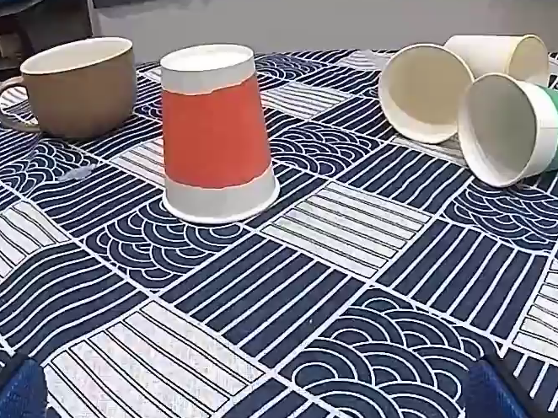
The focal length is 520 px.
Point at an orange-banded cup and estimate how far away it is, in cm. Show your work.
Pixel: (218, 161)
Opposite edges: (162, 135), (267, 132)
Span in pixels = √((267 − 162)² + (135 − 132)²) = 105 px
Actual span ≈ 6.0 cm
Depth = focal length × actual span / span in pixels = 520 × 6.0 / 105 = 29.7 cm
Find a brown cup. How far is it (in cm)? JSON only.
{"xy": [77, 84], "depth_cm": 38.2}
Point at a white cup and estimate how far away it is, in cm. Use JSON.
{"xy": [424, 81], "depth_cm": 36.8}
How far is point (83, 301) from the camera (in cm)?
24.8
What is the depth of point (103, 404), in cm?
19.5
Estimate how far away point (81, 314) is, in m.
0.24
